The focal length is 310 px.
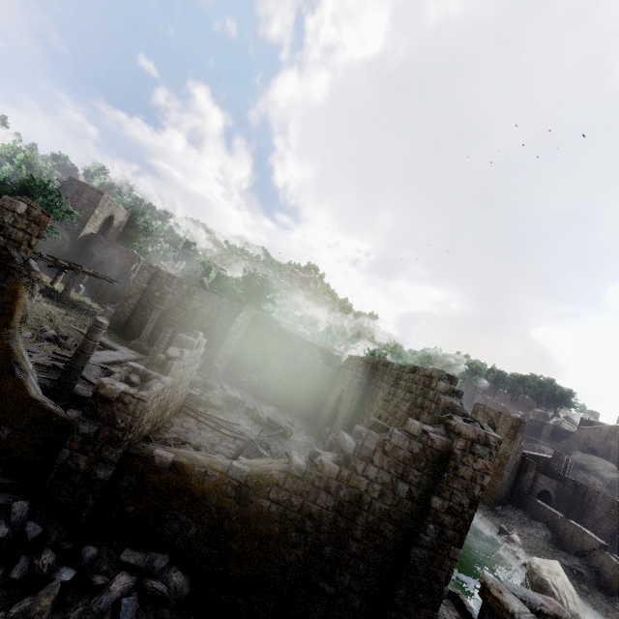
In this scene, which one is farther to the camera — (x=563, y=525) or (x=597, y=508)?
(x=597, y=508)

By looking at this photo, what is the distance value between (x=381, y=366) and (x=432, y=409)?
6.63 metres

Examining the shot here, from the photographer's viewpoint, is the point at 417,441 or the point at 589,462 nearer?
the point at 417,441

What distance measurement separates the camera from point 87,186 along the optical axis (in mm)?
33531

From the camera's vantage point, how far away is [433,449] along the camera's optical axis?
9.23m

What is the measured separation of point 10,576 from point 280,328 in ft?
75.3

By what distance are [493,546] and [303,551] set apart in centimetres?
3208

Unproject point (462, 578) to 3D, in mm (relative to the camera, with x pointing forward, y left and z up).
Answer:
(23734, -11756, -20656)

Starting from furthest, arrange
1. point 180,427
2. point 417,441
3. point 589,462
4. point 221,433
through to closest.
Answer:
1. point 589,462
2. point 221,433
3. point 180,427
4. point 417,441

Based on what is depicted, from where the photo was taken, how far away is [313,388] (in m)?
28.5

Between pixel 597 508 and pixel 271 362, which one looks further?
pixel 597 508

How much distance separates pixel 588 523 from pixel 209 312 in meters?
51.6

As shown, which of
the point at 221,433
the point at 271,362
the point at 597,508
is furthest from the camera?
the point at 597,508

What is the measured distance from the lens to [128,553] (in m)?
7.54

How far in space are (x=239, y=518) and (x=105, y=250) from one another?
1380 inches

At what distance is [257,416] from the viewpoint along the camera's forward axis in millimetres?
19781

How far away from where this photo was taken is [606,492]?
55.0 meters

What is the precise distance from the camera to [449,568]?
341 inches

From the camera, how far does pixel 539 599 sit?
5367 mm

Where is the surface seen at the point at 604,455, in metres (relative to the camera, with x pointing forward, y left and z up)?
(62.88, -59.83, -29.57)

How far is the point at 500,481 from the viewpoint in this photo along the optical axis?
37812 mm

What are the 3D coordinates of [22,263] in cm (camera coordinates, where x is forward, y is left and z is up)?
(883, 818, 131)

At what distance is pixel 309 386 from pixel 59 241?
99.1 ft
